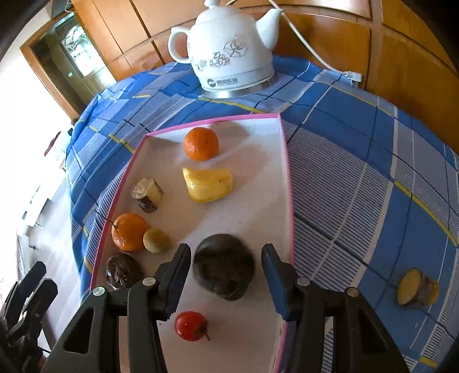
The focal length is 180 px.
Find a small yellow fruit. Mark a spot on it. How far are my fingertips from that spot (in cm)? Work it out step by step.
Where the fingertips would meet: at (227, 249), depth: about 12.9 cm
Small yellow fruit: at (208, 185), depth: about 15.7 cm
Forward = object depth - fingertip depth = 15.7 - 12.9 = 2.8 cm
Right of the fingertips: about -1.7 cm
Down from the fingertips: about -5.0 cm
Straight-line distance = sqrt(forward^2 + right^2 + down^2) = sqrt(2.8^2 + (-1.7)^2 + (-5.0)^2) = 6.0 cm
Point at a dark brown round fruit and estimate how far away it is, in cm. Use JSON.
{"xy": [223, 266], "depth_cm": 11.0}
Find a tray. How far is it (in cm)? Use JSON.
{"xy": [246, 328], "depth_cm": 11.2}
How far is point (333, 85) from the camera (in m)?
0.229
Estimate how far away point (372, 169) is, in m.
0.148
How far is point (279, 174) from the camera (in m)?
0.168
